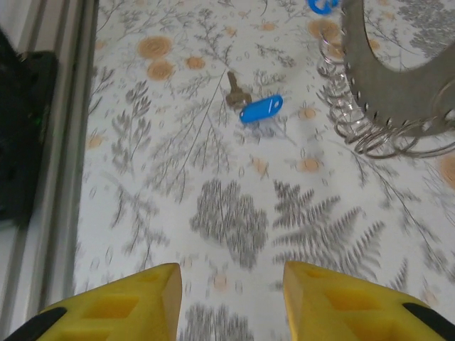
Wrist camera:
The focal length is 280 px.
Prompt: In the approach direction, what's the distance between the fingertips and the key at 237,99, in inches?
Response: Along the tool axis, the key at 237,99 sits beyond the tool tip by 8.2 inches.

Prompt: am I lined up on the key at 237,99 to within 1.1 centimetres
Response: No

